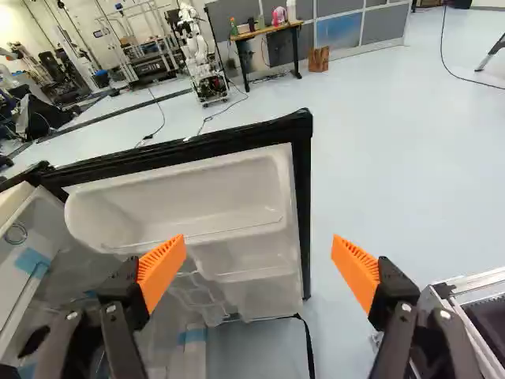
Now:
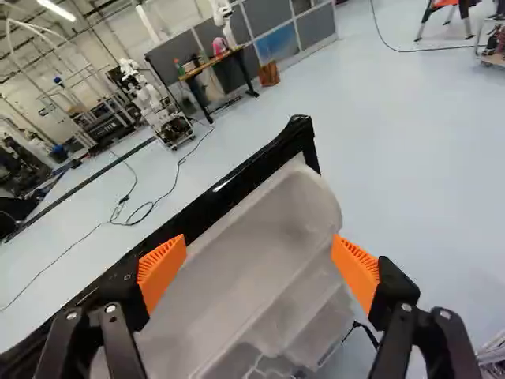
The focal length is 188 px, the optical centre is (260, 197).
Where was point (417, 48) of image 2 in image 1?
[473, 79]
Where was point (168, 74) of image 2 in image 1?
[221, 31]
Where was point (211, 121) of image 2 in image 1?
[247, 90]
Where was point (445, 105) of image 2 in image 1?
[469, 141]
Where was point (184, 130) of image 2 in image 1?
[219, 90]
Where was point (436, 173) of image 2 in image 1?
[427, 197]
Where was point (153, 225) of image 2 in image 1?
hidden
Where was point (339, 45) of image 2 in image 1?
[401, 51]
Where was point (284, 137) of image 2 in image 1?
moved
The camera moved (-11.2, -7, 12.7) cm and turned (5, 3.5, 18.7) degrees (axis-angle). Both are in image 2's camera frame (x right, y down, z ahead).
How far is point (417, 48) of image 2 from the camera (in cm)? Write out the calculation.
Match in image 1: (473, 79)
Lens distortion: too large to triangulate
Depth by eye ~ 219.8 cm
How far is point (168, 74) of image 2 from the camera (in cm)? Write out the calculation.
Match in image 1: (221, 31)
Lens distortion: small
Corrected for the turn = (221, 31) rotated by (-5, -3.5, -18.7) degrees = (165, 76)
Parallax in x = 165 - 168 = -3 px, too small to triangulate
Depth by eye ~ 285.5 cm
